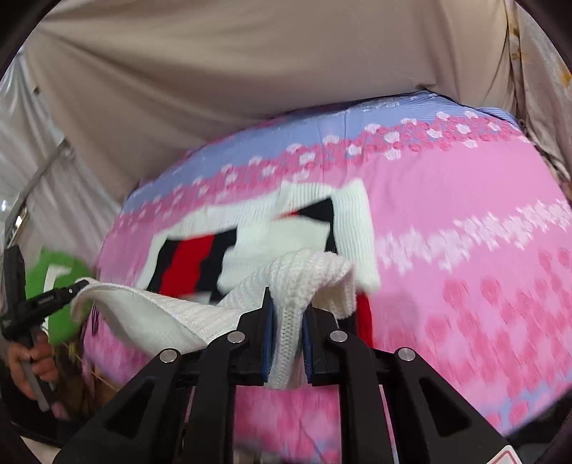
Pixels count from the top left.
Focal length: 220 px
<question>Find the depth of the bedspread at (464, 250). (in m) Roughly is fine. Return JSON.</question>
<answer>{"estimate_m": 0.23}</answer>
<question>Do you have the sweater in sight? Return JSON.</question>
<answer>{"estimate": true}</answer>
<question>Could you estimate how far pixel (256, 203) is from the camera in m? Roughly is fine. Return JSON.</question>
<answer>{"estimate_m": 0.43}</answer>
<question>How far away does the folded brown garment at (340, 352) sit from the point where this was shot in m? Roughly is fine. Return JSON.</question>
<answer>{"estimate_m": null}</answer>
